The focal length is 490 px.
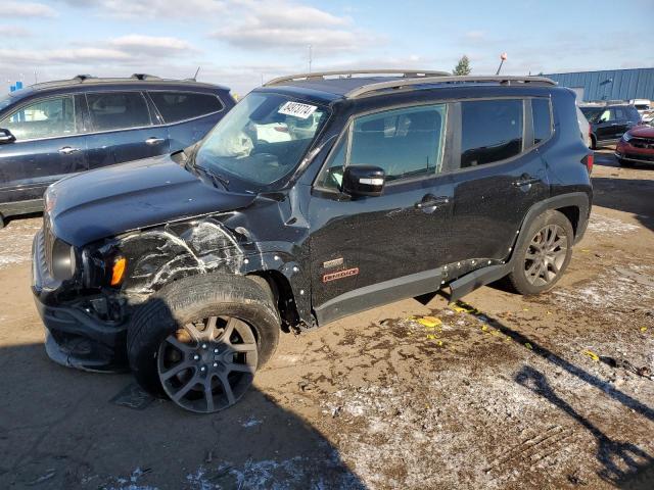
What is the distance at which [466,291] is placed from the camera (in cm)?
398

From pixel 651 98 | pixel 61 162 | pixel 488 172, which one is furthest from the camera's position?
pixel 651 98

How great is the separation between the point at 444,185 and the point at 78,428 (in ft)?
9.44

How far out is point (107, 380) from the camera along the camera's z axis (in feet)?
10.7

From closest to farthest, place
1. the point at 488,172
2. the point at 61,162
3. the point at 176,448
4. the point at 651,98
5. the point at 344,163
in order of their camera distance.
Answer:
1. the point at 176,448
2. the point at 344,163
3. the point at 488,172
4. the point at 61,162
5. the point at 651,98

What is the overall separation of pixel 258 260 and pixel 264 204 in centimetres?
35

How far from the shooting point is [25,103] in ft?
20.1

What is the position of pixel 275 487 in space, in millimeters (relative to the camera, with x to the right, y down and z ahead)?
(-257, 1210, 2430)

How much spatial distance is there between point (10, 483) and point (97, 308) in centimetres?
93

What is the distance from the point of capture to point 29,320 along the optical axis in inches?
158

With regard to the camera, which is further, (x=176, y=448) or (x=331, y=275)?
(x=331, y=275)

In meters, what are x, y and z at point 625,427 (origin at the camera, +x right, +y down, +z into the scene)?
(1.78, 1.09, 2.90)

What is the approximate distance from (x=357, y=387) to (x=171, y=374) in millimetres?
1189

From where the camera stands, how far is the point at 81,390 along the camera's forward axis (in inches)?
124

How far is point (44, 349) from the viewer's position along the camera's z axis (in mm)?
3578

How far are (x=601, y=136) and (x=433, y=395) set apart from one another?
16.7 meters

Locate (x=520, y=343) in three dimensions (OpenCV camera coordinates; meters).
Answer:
(1.52, 0.78, 3.83)

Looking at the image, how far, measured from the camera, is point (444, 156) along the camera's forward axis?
3.65 metres

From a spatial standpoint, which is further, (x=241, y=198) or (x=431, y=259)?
(x=431, y=259)

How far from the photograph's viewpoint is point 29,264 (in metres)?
5.24

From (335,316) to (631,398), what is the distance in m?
1.99

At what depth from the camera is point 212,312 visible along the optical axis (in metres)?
2.76

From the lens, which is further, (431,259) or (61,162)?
(61,162)
